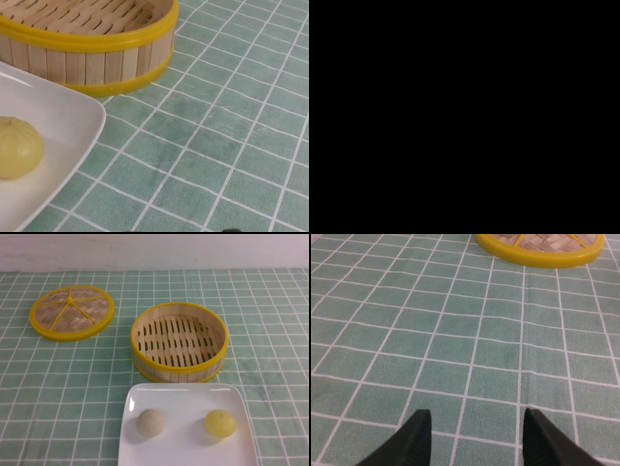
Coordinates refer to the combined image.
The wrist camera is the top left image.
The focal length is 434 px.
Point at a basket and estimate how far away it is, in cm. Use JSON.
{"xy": [74, 58], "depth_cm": 41.3}
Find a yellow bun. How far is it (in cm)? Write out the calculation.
Location: (6, 147)
Endpoints: (6, 117), (6, 179)
Size in pixels = 179 - 117 = 62 px
Actual size ~ 4.8 cm
Depth = focal length * actual size / size in pixels = 434 * 4.8 / 62 = 33.6 cm
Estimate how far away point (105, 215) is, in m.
0.340
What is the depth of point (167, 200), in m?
0.360
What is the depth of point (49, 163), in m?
0.363
